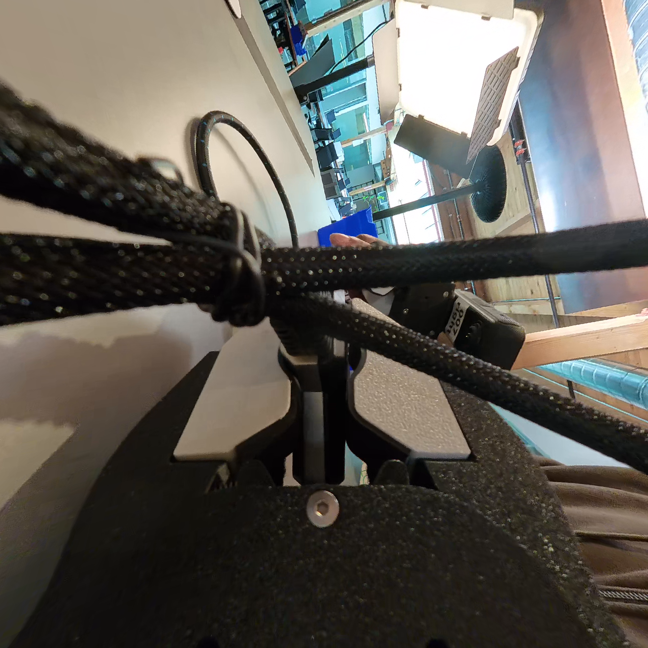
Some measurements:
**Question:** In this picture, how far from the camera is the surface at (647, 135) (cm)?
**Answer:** 159.0 cm

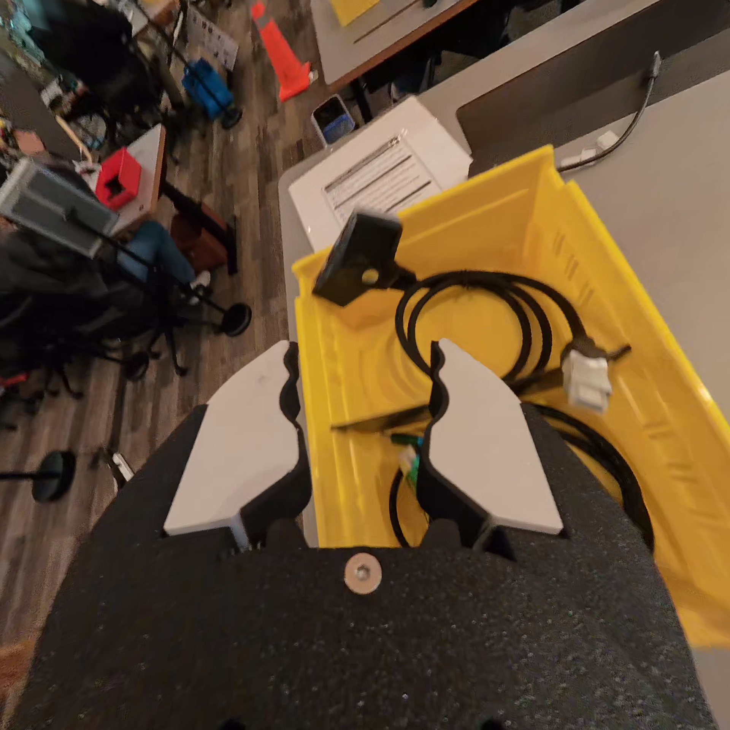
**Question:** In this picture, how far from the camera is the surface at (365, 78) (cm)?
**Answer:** 136.4 cm

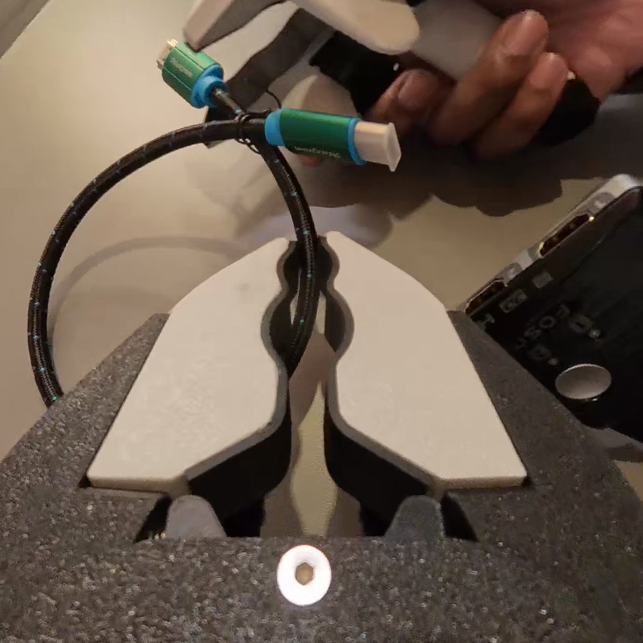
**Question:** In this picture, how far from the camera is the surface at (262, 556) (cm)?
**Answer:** 5.4 cm

